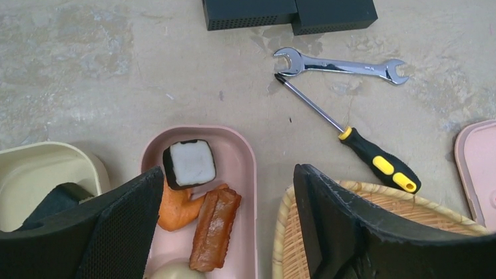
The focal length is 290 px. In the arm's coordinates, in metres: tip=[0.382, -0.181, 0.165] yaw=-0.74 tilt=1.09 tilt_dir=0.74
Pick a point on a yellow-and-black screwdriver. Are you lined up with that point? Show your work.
Yellow-and-black screwdriver: at (394, 172)
Where the gripper would land if lowered straight down: (216, 178)
Offset right in the image: about 0.186 m
Offset up in the image: about 0.006 m
Image right, in the arm's axes = (cos(yaw), sin(yaw)) = (cos(-0.74), sin(-0.74)) = (0.738, -0.674)
Image up, in the arm's axes = (-sin(yaw), cos(yaw)) = (0.674, 0.738)
Move = offset right * image right + offset up * image up = 0.186 * (0.738, -0.674) + 0.006 * (0.674, 0.738) = (0.141, -0.121) m
New position = tip + move = (0.382, -0.181) + (0.141, -0.121) = (0.523, -0.302) m
Length of the move = sqrt(0.141^2 + (-0.121)^2) = 0.186 m
Lined up (within 0.02 m)? 0.186 >= 0.02, so no
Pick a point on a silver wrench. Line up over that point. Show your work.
Silver wrench: at (303, 62)
Where the gripper would land if lowered straight down: (216, 178)
Offset right in the image: about 0.098 m
Offset up in the image: about 0.131 m
Image right, in the arm's axes = (cos(yaw), sin(yaw)) = (cos(-0.74), sin(-0.74)) = (0.738, -0.674)
Image up, in the arm's axes = (-sin(yaw), cos(yaw)) = (0.674, 0.738)
Move = offset right * image right + offset up * image up = 0.098 * (0.738, -0.674) + 0.131 * (0.674, 0.738) = (0.161, 0.031) m
New position = tip + move = (0.382, -0.181) + (0.161, 0.031) = (0.543, -0.150) m
Length of the move = sqrt(0.161^2 + 0.031^2) = 0.164 m
Lined up before moving (within 0.02 m)? 0.164 >= 0.02, so no
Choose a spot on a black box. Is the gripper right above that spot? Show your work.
Black box: at (247, 0)
Where the gripper would land if lowered straight down: (216, 178)
Offset right in the image: about 0.027 m
Offset up in the image: about 0.186 m
Image right, in the arm's axes = (cos(yaw), sin(yaw)) = (cos(-0.74), sin(-0.74)) = (0.738, -0.674)
Image up, in the arm's axes = (-sin(yaw), cos(yaw)) = (0.674, 0.738)
Move = offset right * image right + offset up * image up = 0.027 * (0.738, -0.674) + 0.186 * (0.674, 0.738) = (0.145, 0.119) m
New position = tip + move = (0.382, -0.181) + (0.145, 0.119) = (0.527, -0.062) m
Length of the move = sqrt(0.145^2 + 0.119^2) = 0.188 m
Lined up (within 0.02 m)? 0.188 >= 0.02, so no
